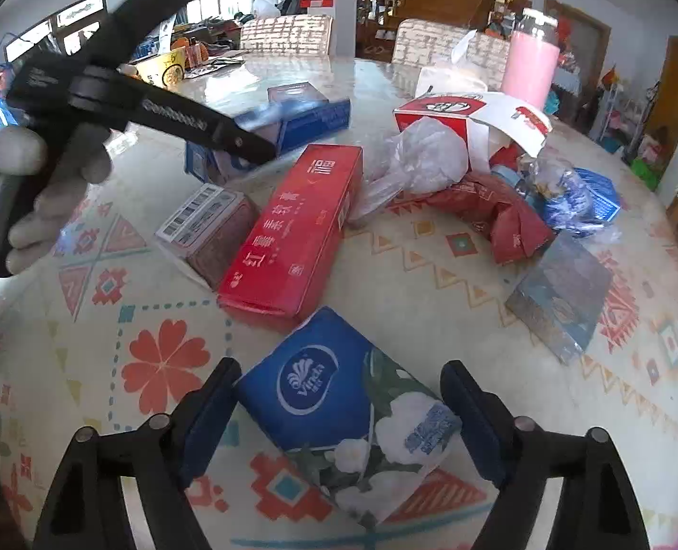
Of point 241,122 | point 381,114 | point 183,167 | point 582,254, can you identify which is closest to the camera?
point 582,254

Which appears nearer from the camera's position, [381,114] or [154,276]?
[154,276]

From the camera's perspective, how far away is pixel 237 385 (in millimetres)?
92

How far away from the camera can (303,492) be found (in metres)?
0.084

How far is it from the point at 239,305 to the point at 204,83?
54.7 centimetres

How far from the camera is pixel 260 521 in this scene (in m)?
0.075

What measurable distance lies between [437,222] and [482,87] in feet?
0.855

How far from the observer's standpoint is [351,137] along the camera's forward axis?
24.1 cm

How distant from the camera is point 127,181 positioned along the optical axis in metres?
0.215

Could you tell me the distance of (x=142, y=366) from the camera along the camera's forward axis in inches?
4.38

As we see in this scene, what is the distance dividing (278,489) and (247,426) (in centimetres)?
2.8

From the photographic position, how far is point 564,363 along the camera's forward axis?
111 millimetres

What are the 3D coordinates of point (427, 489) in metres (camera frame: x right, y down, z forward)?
(0.033, 0.079, 0.083)

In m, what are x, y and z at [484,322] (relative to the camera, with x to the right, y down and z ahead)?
(0.070, 0.023, 0.128)

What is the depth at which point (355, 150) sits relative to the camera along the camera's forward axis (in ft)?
0.572

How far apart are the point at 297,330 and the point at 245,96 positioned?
37.7 centimetres

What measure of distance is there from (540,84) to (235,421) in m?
0.452

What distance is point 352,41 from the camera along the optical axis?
88.90 inches

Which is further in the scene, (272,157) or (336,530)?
(272,157)

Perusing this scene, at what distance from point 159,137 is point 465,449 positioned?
397mm

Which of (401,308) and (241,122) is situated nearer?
(401,308)

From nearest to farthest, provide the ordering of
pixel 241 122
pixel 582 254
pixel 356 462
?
pixel 356 462
pixel 582 254
pixel 241 122

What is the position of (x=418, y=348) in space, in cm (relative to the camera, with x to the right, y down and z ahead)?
(3.4, 3.2, 12.1)
